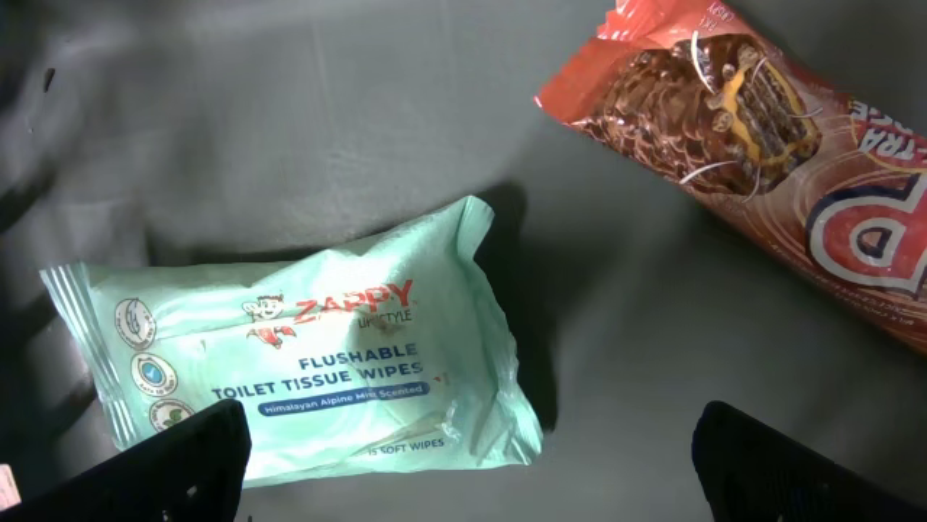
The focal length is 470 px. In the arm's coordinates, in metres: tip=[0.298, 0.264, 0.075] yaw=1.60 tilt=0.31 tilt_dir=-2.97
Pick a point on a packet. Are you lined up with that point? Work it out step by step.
Packet: at (355, 341)
Where the gripper would land: (469, 368)
Offset right in the picture ~ -0.030 m
Offset up in the picture ~ 0.009 m
Picture right, in the arm's axes = (cos(yaw), sin(yaw)) = (cos(1.60), sin(1.60)) = (-0.029, 1.000)
Picture up, in the arm's axes = (-sin(yaw), cos(yaw)) = (-1.000, -0.029)
Move = offset right * picture right + offset up * picture up = -0.030 * (-0.029, 1.000) + 0.009 * (-1.000, -0.029) = (-0.008, -0.030) m
New position = tip + move = (0.298, 0.264) + (-0.008, -0.030) = (0.290, 0.234) m
Distance to move = sqrt((-0.008)**2 + (-0.030)**2) = 0.031 m
Lined up (within 0.02 m)? 0.031 >= 0.02, so no
